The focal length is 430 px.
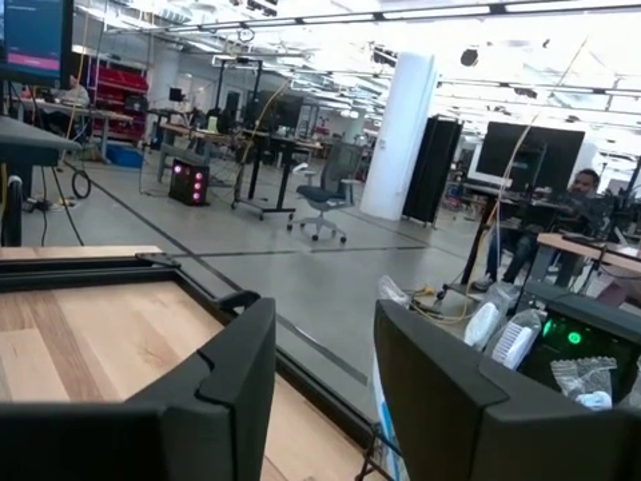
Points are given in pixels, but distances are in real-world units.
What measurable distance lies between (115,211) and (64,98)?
2629mm

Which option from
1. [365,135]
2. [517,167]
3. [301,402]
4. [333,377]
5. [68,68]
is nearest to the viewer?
[301,402]

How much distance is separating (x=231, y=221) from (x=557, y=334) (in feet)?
10.24

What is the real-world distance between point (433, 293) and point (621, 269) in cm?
138.4

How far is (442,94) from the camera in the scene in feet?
19.14

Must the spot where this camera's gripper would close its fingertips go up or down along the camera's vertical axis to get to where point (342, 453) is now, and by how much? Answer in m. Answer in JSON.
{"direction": "down", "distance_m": 0.187}

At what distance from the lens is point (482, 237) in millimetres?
3512

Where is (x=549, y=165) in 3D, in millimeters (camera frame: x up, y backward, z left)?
(510, -3060, -1538)

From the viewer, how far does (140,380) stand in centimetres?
44.4

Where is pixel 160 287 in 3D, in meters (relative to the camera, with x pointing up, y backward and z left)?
(-0.076, -0.676, 0.256)

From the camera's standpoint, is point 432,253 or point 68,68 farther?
point 432,253

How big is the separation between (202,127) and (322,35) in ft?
6.41

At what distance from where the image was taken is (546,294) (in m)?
2.62

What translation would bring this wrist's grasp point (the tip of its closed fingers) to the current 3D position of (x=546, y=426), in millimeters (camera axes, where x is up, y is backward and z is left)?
(-1, 62, -23)

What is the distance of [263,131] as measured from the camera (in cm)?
485.8

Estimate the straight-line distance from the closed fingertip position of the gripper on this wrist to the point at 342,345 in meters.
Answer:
2.49

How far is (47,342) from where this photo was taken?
0.47 metres

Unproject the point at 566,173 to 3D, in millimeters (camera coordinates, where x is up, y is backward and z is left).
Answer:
(445, -2992, -1614)

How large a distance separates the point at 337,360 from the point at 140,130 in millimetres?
4823

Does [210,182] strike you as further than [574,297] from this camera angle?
Yes

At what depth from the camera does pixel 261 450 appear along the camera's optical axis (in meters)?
0.08

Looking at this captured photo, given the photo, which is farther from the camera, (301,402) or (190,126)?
(190,126)

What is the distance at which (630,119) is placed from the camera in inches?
203.76

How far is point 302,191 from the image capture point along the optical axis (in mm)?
4650

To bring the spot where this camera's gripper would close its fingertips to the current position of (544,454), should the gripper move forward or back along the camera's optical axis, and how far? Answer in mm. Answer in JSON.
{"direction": "back", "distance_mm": 61}

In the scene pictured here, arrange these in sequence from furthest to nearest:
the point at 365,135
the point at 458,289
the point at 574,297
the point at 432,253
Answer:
the point at 365,135 → the point at 432,253 → the point at 458,289 → the point at 574,297

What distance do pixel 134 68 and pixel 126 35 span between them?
1.414ft
